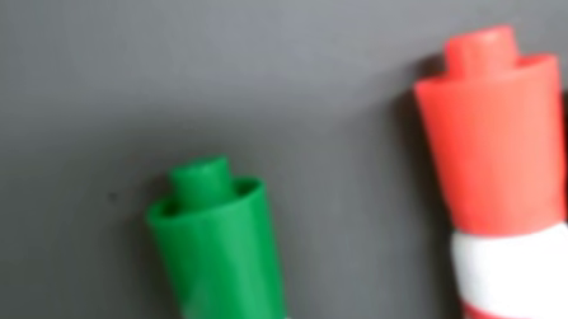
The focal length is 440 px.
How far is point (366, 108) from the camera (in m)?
0.075
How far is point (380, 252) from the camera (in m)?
0.081
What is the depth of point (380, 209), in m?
0.079
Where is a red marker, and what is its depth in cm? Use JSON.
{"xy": [492, 112], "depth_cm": 5.9}
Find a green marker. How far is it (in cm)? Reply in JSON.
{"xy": [212, 228], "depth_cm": 6.5}
